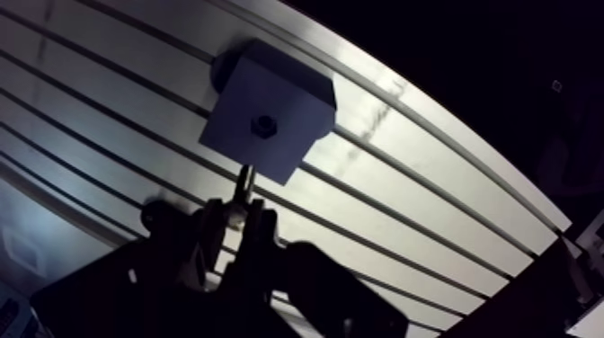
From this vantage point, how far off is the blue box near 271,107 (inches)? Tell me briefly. 9.1 inches, roughly.
